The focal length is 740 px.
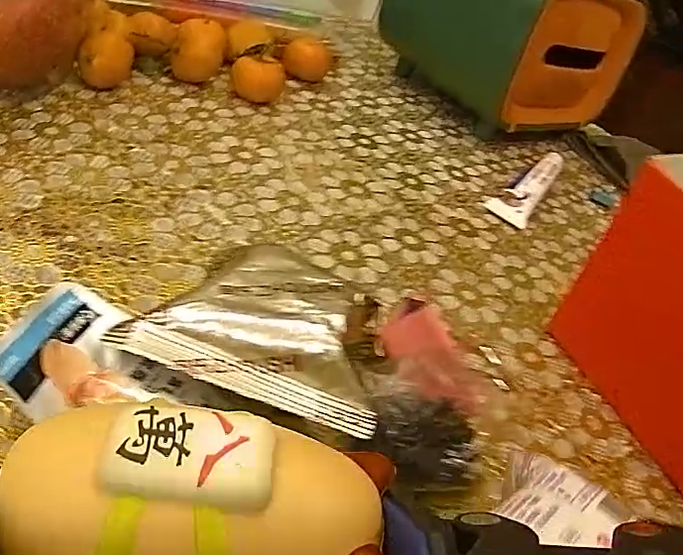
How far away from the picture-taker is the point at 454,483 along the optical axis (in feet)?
0.85

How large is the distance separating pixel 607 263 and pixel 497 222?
119 mm

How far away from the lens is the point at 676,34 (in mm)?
2432

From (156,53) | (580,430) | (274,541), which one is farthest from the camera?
(156,53)

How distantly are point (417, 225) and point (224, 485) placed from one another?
1.063 feet

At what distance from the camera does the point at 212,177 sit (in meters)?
0.39

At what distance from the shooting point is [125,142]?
386 millimetres

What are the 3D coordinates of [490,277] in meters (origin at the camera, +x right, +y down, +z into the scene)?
(0.084, -0.001, 0.409)

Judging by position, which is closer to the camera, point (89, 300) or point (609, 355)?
point (89, 300)

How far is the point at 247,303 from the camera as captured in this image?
26.2 cm

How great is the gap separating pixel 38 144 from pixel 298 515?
30.6 centimetres

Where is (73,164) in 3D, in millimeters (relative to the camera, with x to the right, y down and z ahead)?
(-133, -58, 354)

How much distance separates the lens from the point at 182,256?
328 millimetres

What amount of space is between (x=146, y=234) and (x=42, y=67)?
0.455 ft

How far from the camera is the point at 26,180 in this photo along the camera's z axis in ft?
1.09

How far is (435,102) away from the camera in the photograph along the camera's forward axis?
0.59 metres

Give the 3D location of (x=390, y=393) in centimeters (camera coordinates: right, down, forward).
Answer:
(1.8, 4.1, 25.9)

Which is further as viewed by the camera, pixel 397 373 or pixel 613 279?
pixel 613 279

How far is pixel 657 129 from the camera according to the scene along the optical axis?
7.711ft

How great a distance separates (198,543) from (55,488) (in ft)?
0.08

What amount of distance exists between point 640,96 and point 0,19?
2484mm

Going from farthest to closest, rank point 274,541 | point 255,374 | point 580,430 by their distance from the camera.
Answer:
point 580,430 > point 255,374 > point 274,541

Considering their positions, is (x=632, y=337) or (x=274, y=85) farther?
(x=274, y=85)
